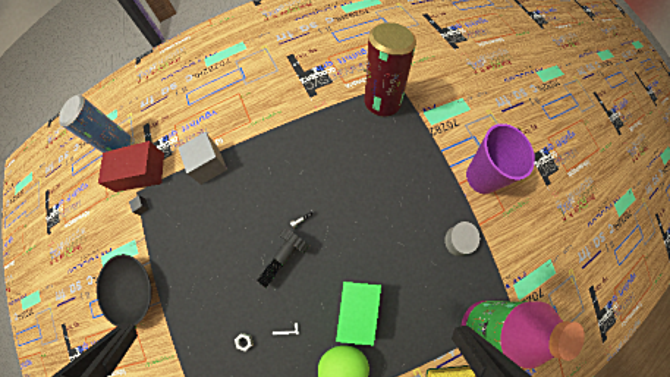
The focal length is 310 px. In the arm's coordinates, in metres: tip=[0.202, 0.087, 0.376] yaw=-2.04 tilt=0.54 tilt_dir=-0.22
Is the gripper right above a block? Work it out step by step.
Block: pixel (358, 313)
Going straight down, the gripper lands at: (329, 302)
Error right in the image ≈ 0.031 m
Error up in the image ≈ -0.010 m
Image right, in the arm's axes = (cos(yaw), sin(yaw)) = (cos(-2.04), sin(-2.04)) = (-0.452, -0.892)
Image up, in the arm's axes = (-sin(yaw), cos(yaw)) = (0.892, -0.452)
Move = error right × image right + error up × image up = 0.031 × (-0.452, -0.892) + (-0.010) × (0.892, -0.452) = (-0.023, -0.023) m
Goal = tip + move = (0.202, 0.087) + (-0.023, -0.023) = (0.179, 0.064) m
Length of the move = √((-0.023)² + (-0.023)²) = 0.033 m
Lined up (within 0.02 m)? 0.033 ≥ 0.02, so no
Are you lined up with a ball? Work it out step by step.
Ball: pixel (343, 370)
Going straight down, the gripper lands at: (329, 302)
Error right in the image ≈ 0.016 m
Error up in the image ≈ -0.069 m
Image right, in the arm's axes = (cos(yaw), sin(yaw)) = (cos(-2.04), sin(-2.04)) = (-0.452, -0.892)
Image up, in the arm's axes = (-sin(yaw), cos(yaw)) = (0.892, -0.452)
Move = error right × image right + error up × image up = 0.016 × (-0.452, -0.892) + (-0.069) × (0.892, -0.452) = (-0.069, 0.017) m
Goal = tip + move = (0.202, 0.087) + (-0.069, 0.017) = (0.133, 0.104) m
Length of the move = √((-0.069)² + 0.017²) = 0.071 m
Lined up (within 0.02 m)? 0.071 ≥ 0.02, so no
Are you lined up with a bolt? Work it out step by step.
Bolt: pixel (282, 255)
Going straight down, the gripper lands at: (329, 302)
Error right in the image ≈ -0.054 m
Error up in the image ≈ 0.055 m
Image right, in the arm's axes = (cos(yaw), sin(yaw)) = (cos(-2.04), sin(-2.04)) = (-0.452, -0.892)
Image up, in the arm's axes = (-sin(yaw), cos(yaw)) = (0.892, -0.452)
Move = error right × image right + error up × image up = -0.054 × (-0.452, -0.892) + 0.055 × (0.892, -0.452) = (0.073, 0.023) m
Goal = tip + move = (0.202, 0.087) + (0.073, 0.023) = (0.275, 0.110) m
Length of the move = √(0.073² + 0.023²) = 0.077 m
Lined up (within 0.02 m)? 0.077 ≥ 0.02, so no
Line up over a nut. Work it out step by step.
Nut: pixel (239, 345)
Going straight down, the gripper lands at: (329, 302)
Error right in the image ≈ -0.109 m
Error up in the image ≈ -0.055 m
Image right, in the arm's axes = (cos(yaw), sin(yaw)) = (cos(-2.04), sin(-2.04)) = (-0.452, -0.892)
Image up, in the arm's axes = (-sin(yaw), cos(yaw)) = (0.892, -0.452)
Move = error right × image right + error up × image up = -0.109 × (-0.452, -0.892) + (-0.055) × (0.892, -0.452) = (0.000, 0.122) m
Goal = tip + move = (0.202, 0.087) + (0.000, 0.122) = (0.202, 0.209) m
Length of the move = √(0.000² + 0.122²) = 0.122 m
Lined up before moving (within 0.02 m)? 0.122 ≥ 0.02, so no
